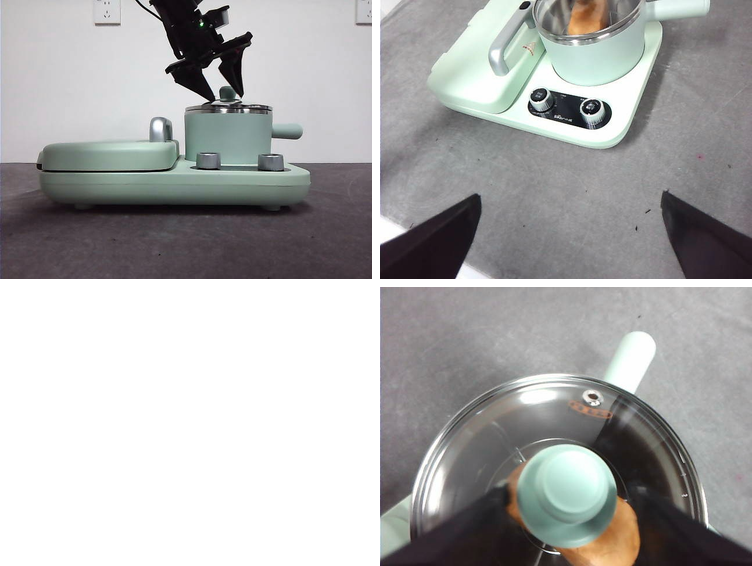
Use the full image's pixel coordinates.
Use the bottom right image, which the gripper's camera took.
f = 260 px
For the knob at [566, 493], is its width over 0.03 metres? Answer: yes
Please tell me the depth of the potato at [613, 540] as seen from the camera. Use m. Just the number. Answer: 0.128
how far apart the knob at [566, 493] and the potato at [613, 540]
Use m. Just the number. Answer: 0.041
